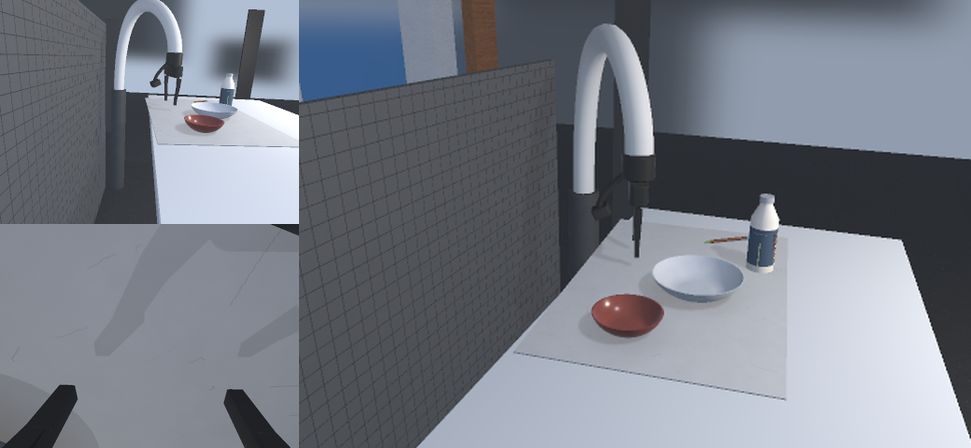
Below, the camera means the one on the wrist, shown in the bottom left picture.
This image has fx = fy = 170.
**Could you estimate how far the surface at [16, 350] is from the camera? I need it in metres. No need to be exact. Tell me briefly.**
Around 0.11 m.

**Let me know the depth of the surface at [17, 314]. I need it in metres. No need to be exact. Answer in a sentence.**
The surface at [17, 314] sits about 0.10 m away.

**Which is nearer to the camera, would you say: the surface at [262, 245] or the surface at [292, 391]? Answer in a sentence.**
The surface at [262, 245] is nearer.

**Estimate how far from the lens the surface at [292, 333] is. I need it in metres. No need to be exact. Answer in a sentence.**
I'd estimate 0.11 m.

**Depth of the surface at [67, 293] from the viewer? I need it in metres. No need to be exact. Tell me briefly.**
About 0.10 m from the camera.

